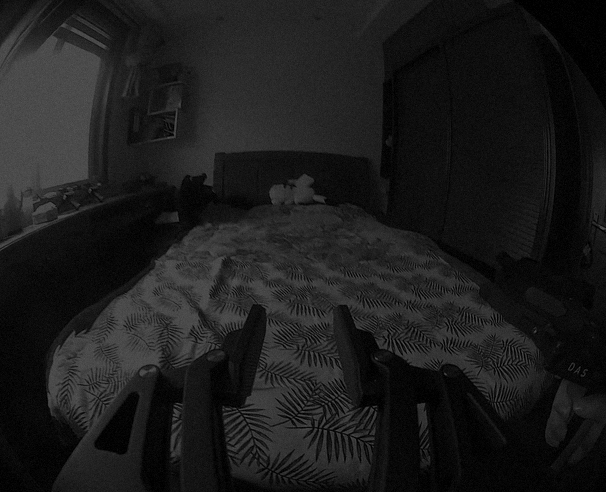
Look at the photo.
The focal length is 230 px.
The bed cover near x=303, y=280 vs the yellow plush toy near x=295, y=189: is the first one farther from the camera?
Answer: no
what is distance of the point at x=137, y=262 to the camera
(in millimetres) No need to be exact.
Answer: 1247 mm, roughly.
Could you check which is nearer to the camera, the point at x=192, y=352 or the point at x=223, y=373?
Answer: The point at x=223, y=373 is nearer the lens.
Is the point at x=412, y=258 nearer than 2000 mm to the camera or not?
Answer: yes
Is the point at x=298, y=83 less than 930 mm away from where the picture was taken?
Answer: no
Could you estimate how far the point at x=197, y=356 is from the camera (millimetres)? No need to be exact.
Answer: Depth: 410 mm.
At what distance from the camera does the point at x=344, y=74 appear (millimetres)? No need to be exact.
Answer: Maybe 1843 mm.
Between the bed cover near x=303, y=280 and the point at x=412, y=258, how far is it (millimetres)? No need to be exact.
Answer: I'd say 506 mm.
